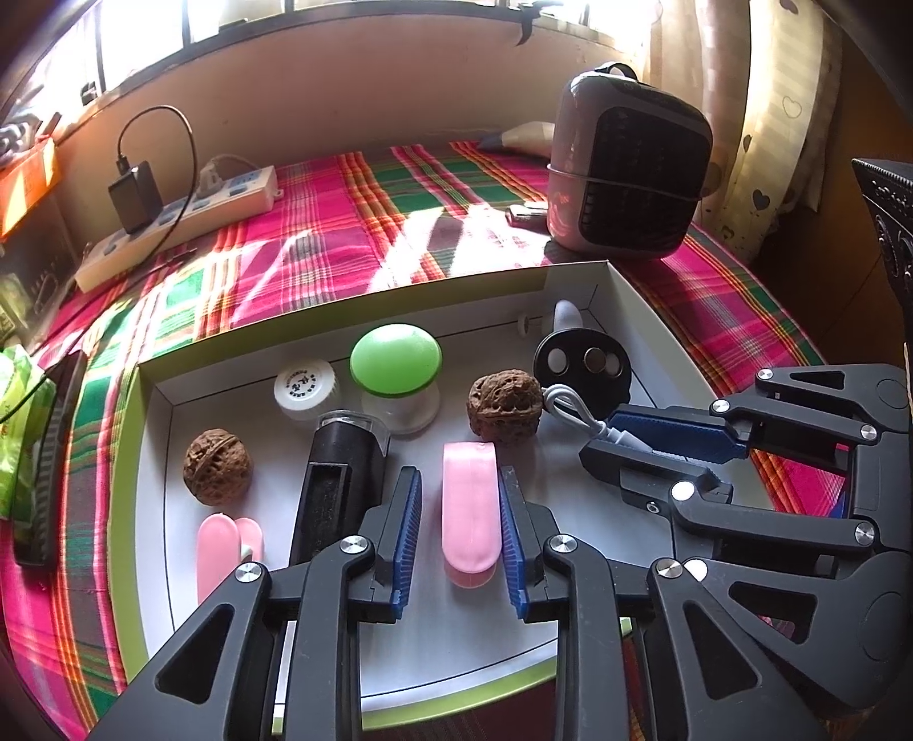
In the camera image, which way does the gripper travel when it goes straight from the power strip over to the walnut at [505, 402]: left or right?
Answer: right
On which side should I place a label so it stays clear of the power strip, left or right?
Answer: right
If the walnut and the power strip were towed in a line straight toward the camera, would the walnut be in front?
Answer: yes
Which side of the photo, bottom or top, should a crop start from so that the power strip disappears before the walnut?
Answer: top
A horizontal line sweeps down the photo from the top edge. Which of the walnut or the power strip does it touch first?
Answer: the power strip
